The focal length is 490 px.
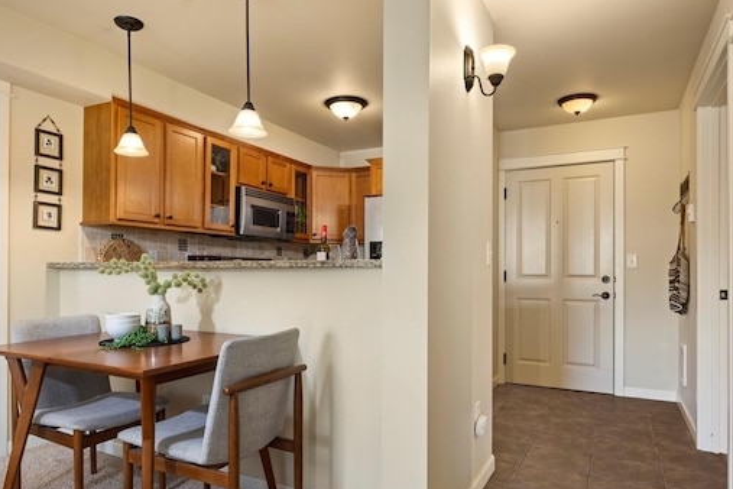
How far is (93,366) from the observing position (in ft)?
5.45

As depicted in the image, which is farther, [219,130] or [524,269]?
[524,269]

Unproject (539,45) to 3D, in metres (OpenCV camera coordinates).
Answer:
(1.02, -1.17, 3.03)

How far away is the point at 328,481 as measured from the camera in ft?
6.86

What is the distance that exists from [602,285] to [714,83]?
2087 mm

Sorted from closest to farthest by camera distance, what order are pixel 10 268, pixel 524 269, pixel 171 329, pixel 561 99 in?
pixel 171 329
pixel 10 268
pixel 561 99
pixel 524 269

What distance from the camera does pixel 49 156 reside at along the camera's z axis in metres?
2.94

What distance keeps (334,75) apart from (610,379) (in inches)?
137

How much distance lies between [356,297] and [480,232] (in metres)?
0.83

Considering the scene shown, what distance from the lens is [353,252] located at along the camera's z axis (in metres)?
3.88

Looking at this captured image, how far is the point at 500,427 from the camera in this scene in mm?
3370

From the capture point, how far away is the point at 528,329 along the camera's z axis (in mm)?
4721

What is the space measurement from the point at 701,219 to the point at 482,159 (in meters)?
1.55

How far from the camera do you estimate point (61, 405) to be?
7.15 feet

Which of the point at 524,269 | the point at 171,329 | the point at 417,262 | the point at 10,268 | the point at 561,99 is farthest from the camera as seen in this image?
the point at 524,269

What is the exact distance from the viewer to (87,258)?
125 inches

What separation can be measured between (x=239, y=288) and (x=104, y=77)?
68.3 inches

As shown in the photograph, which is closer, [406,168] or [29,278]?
[406,168]

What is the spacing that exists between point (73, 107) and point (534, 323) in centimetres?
415

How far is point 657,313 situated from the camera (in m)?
4.26

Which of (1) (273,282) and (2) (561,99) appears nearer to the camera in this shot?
(1) (273,282)

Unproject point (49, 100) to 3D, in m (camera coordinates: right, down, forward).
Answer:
(-1.95, -0.88, 2.95)

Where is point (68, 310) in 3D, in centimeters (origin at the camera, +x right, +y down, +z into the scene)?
(-185, 41, 293)
